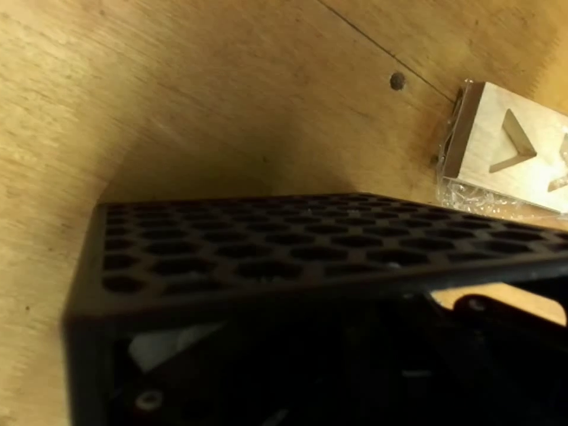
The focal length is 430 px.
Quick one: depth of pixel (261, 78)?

It's roughly 202 millimetres from the lens.

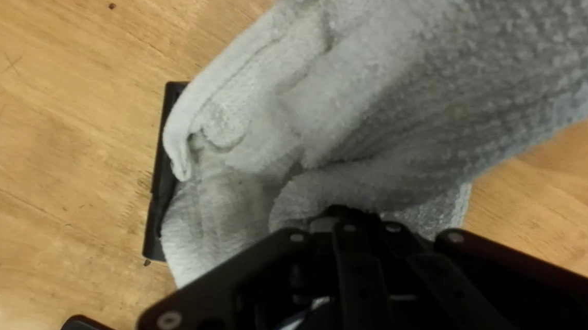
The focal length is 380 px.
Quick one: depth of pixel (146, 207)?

It's roughly 297 millimetres from the lens.

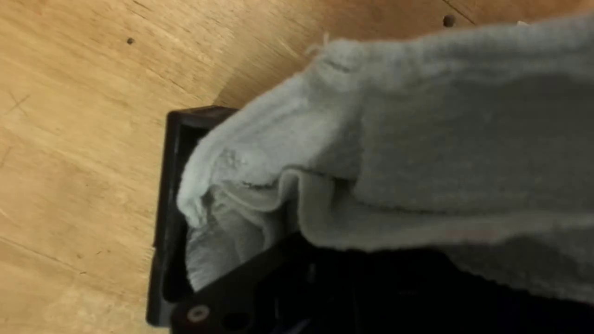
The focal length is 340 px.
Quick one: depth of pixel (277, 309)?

It's roughly 104 millimetres from the lens.

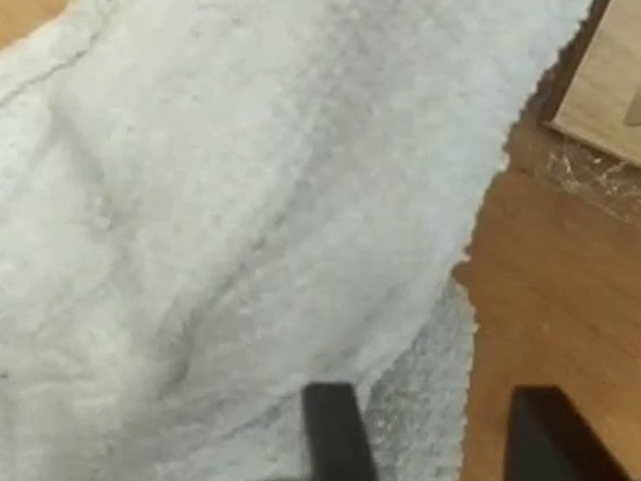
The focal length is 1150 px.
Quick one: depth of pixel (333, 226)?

It's roughly 181 millimetres from the lens.

